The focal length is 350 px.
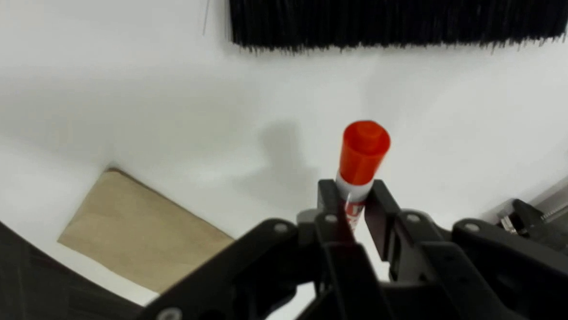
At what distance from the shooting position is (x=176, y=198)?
236mm

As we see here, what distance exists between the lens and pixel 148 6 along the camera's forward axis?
0.17 meters

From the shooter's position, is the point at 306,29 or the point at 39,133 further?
the point at 39,133

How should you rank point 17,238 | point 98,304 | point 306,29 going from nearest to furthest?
point 306,29 < point 17,238 < point 98,304

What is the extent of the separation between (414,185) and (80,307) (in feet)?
6.38

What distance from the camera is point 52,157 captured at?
22.6cm

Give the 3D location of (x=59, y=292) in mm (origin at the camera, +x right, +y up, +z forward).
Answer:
(-1037, -613, 1637)

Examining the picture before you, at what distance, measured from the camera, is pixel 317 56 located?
0.556ft

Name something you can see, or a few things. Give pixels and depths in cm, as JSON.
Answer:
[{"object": "pen", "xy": [362, 155], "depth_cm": 12.9}]

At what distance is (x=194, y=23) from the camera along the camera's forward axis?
16.8cm

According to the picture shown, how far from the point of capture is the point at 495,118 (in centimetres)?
17.9

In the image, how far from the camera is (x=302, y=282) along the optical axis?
125 millimetres

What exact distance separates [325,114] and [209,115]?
63mm

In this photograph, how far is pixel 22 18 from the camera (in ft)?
0.58

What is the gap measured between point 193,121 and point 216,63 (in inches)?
1.49

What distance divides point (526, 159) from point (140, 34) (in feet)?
0.69

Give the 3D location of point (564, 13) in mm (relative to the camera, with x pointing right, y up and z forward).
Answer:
(110, 57, 138)

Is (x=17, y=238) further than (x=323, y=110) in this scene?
Yes
